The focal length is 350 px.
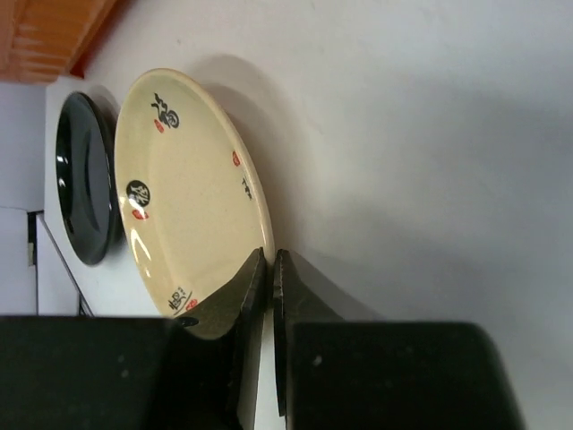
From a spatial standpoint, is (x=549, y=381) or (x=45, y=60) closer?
(x=549, y=381)

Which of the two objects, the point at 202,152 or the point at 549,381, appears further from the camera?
the point at 202,152

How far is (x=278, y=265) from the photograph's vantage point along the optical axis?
123 millimetres

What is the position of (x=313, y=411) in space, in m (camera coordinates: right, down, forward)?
(0.002, 0.015, 0.028)

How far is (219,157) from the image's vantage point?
0.561 ft

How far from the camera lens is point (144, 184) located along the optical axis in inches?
8.83

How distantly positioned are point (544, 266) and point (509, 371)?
0.033 m

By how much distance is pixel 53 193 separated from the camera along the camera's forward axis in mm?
453

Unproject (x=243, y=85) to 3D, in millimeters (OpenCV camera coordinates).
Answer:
(-21, -66, 171)

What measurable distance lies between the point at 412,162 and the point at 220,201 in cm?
9.8

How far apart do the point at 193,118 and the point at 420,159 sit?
0.112 m

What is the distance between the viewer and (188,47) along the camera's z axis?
201mm

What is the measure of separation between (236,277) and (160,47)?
0.601 ft

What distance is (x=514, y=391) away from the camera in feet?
0.331

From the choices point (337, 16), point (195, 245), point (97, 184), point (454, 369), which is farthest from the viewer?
point (97, 184)

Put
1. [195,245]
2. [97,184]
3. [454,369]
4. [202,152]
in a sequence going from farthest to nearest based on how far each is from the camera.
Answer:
[97,184]
[195,245]
[202,152]
[454,369]

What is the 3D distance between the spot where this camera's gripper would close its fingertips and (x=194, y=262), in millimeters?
75

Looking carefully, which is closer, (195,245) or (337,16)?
(337,16)

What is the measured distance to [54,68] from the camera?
11.33 inches

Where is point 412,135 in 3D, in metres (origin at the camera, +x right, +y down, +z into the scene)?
(0.041, -0.028, 0.115)

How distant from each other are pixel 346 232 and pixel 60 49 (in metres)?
0.271

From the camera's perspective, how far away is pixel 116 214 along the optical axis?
0.895 feet

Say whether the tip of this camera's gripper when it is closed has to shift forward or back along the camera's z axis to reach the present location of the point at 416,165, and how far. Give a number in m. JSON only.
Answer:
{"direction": "back", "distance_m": 0.034}

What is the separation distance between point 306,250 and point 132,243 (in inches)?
5.43

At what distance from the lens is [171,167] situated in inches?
8.05

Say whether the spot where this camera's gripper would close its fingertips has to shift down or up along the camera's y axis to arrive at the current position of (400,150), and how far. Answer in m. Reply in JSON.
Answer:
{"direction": "up", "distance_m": 0.040}

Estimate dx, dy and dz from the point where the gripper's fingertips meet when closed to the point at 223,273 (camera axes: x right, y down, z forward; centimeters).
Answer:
(-2.7, 1.2, 3.7)
